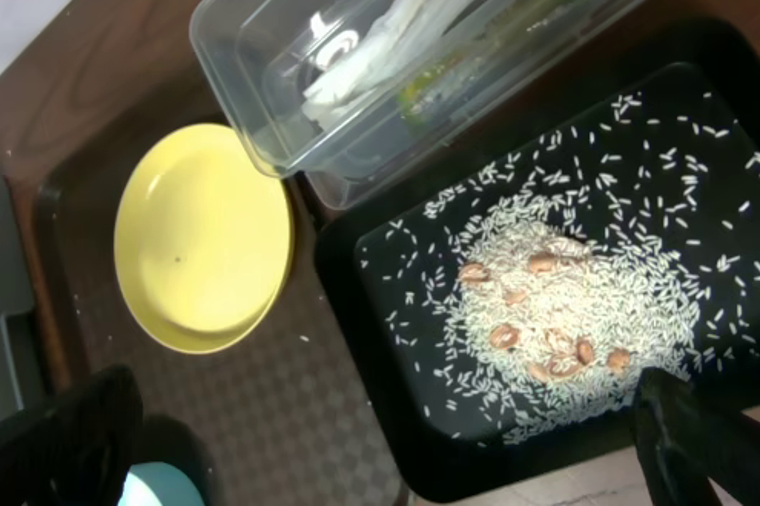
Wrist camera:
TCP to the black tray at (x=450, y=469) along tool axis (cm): 15
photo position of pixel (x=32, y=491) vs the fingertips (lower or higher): lower
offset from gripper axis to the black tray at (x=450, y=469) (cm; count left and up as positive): [-4, -20]
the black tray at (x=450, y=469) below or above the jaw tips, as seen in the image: below
